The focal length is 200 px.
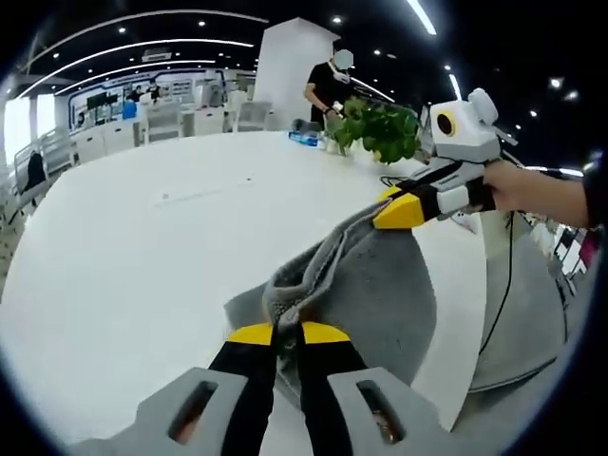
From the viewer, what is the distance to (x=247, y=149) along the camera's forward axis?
69.0 cm

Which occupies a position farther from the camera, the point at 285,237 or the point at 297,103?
the point at 297,103

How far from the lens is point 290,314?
0.364 ft

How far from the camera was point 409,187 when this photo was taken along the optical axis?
7.42 inches

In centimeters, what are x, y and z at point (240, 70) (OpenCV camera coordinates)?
(-166.8, -483.7, 452.4)

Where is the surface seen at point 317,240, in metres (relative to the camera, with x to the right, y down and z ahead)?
(0.036, 0.017, 0.326)

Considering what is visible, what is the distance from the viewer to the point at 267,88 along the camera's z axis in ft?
9.450

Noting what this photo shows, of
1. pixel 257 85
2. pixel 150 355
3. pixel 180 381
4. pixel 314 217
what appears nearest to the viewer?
pixel 180 381

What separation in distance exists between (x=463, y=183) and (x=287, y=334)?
19.1cm

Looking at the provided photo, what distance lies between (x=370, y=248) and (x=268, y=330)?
113 mm

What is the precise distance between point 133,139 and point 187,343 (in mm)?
2616

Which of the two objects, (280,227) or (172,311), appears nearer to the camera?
(172,311)

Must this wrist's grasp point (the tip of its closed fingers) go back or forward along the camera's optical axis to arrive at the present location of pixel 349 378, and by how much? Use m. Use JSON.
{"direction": "back", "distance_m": 0.070}

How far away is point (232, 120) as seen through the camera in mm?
2382

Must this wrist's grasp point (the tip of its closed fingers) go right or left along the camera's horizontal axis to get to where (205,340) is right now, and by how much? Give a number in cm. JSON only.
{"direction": "left", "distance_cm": 8.7}

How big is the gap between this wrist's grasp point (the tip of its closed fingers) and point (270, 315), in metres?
0.016

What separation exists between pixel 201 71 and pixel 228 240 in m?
6.687

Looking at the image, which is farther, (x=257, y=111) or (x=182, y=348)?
(x=257, y=111)

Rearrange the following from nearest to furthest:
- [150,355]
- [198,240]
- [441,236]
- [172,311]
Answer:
[150,355] < [172,311] < [198,240] < [441,236]

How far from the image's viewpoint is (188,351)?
150mm

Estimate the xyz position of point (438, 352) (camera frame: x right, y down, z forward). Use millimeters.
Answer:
(188, 162, 177)

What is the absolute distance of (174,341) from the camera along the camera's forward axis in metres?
0.152

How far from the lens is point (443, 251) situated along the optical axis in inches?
14.77

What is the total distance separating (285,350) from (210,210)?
0.304 metres

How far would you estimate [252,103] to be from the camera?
2.320 m

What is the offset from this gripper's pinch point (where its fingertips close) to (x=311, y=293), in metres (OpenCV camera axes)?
(0.012, -0.010, 0.002)

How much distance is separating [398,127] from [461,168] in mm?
575
